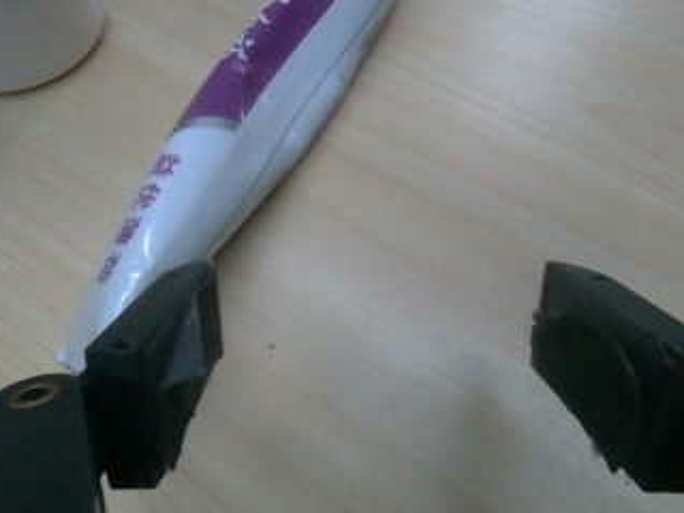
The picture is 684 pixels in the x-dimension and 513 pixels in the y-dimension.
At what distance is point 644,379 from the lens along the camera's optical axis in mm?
68

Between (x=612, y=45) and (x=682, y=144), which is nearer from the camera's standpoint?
(x=682, y=144)

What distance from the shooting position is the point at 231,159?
0.417ft

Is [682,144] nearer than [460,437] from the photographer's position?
No

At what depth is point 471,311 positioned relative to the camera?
0.446 feet

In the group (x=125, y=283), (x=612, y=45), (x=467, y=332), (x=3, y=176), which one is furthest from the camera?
(x=612, y=45)

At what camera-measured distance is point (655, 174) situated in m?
0.157

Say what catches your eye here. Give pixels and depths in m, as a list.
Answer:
- tube (246, 137): 0.132 m

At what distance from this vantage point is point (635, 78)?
0.581ft

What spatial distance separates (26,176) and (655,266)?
0.679 feet

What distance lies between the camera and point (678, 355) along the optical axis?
6.3 cm

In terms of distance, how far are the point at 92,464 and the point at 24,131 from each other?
0.528ft

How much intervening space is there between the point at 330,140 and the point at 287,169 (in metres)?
0.024

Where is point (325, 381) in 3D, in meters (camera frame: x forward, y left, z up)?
(0.127, 0.004, -0.034)

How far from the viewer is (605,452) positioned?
76 millimetres

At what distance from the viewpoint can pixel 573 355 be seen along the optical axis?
0.084 metres

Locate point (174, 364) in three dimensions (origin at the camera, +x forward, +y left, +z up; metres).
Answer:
(0.072, 0.026, -0.017)
